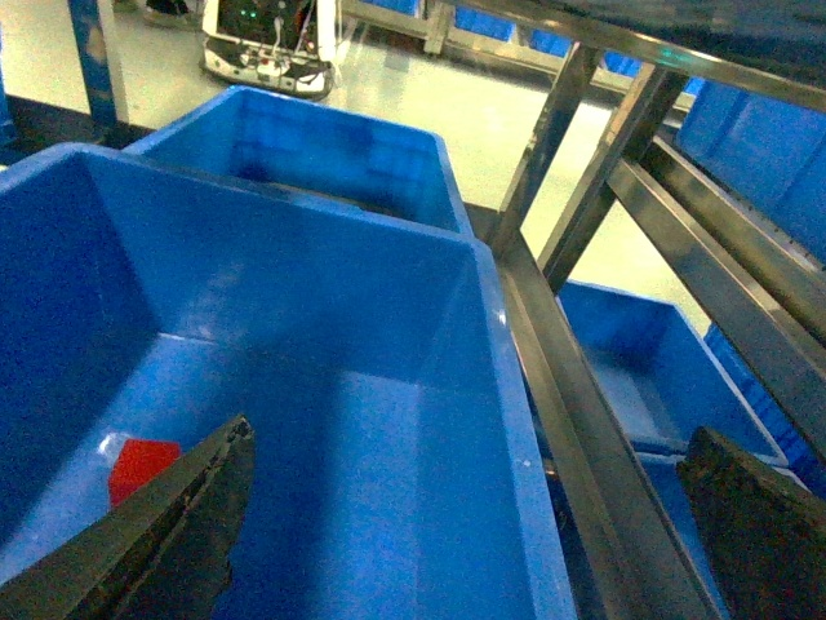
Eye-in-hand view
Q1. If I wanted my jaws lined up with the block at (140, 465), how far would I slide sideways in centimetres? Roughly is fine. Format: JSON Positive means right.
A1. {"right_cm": -20}

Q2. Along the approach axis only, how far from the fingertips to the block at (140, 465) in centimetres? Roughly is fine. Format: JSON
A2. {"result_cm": 17}

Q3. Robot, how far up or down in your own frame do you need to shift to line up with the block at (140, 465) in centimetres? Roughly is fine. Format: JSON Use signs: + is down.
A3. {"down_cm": 19}

